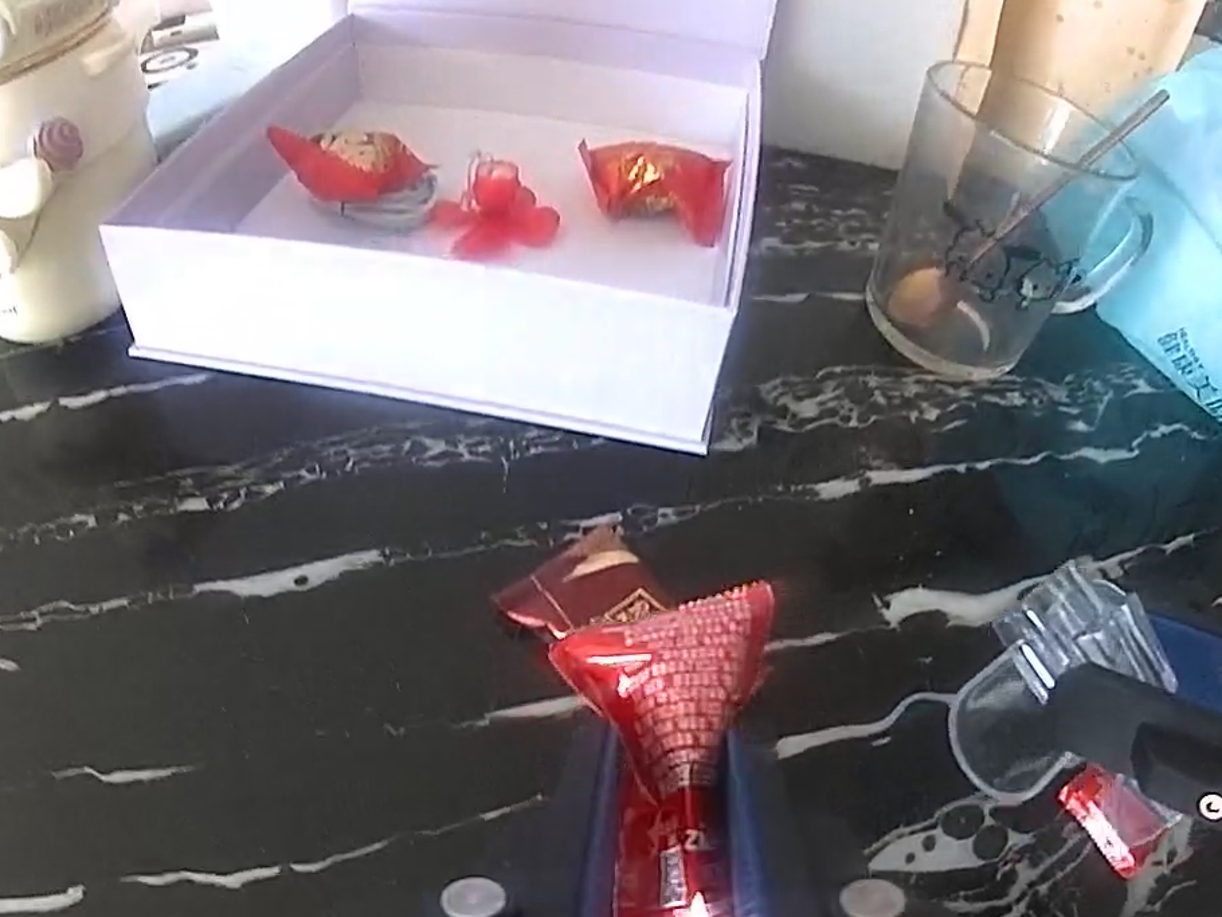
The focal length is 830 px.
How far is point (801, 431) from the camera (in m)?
0.288
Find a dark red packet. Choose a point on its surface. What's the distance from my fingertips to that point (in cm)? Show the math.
Where the fingertips would meet: pixel (670, 732), depth ≈ 13.1 cm
Dark red packet: pixel (583, 591), depth ≈ 23.2 cm
Forward = object depth - fingertip depth = 23.2 - 13.1 = 10.1 cm
Right of the fingertips ≈ -2.5 cm
Down from the fingertips ≈ -1.4 cm
Total distance = √(forward² + right² + down²) = √(10.1² + (-2.5)² + (-1.4)²) = 10.5 cm
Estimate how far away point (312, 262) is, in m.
0.227
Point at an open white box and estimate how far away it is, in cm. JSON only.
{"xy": [461, 297], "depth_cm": 23.4}
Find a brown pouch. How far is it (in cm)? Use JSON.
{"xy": [1101, 4], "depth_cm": 32.4}
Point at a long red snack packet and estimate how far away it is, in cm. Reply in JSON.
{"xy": [678, 741], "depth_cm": 11.2}
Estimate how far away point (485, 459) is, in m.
0.258
